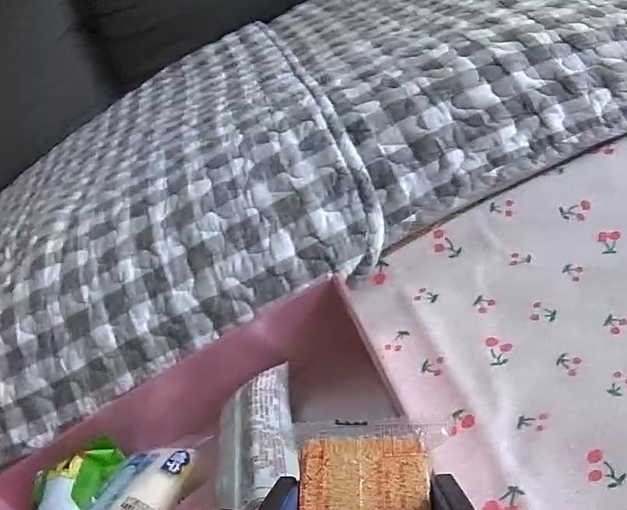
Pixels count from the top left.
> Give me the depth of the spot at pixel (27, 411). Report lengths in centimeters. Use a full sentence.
The estimated depth of the spot at pixel (27, 411) from the camera is 34.0 centimeters.
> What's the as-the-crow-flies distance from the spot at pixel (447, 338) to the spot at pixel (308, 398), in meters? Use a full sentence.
Going straight from the spot at pixel (447, 338) to the spot at pixel (308, 398) covers 0.075 meters.
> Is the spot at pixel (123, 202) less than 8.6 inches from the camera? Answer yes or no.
no
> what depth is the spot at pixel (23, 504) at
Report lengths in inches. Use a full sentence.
Relative to the camera, the spot at pixel (23, 504) sits at a depth of 11.8 inches.
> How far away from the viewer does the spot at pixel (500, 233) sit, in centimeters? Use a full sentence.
The depth of the spot at pixel (500, 233) is 30.3 centimeters.
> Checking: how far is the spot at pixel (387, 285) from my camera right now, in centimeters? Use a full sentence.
The depth of the spot at pixel (387, 285) is 31.5 centimeters.
